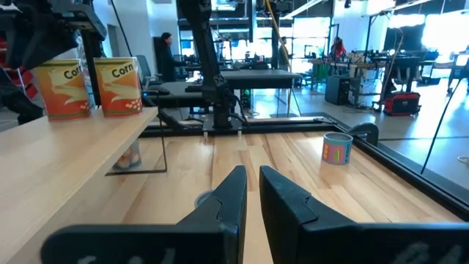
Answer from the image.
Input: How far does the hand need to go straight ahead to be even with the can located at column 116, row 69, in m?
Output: 0.296 metres more.
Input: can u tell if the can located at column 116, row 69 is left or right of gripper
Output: left
